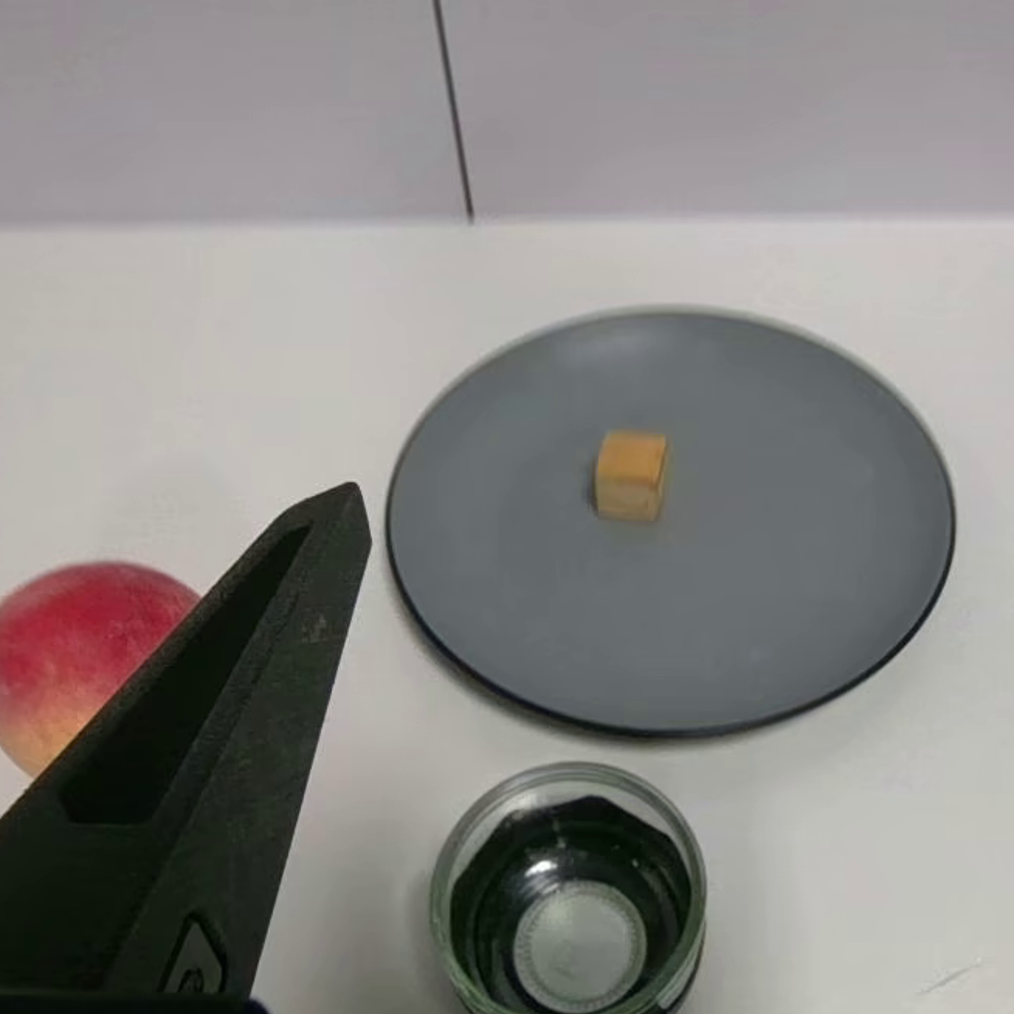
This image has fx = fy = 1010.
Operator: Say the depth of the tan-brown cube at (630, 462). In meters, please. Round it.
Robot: about 0.41 m
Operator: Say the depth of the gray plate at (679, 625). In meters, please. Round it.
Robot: about 0.39 m
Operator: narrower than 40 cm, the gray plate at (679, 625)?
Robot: yes
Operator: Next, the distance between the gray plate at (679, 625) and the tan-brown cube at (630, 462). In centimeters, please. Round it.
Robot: about 7 cm
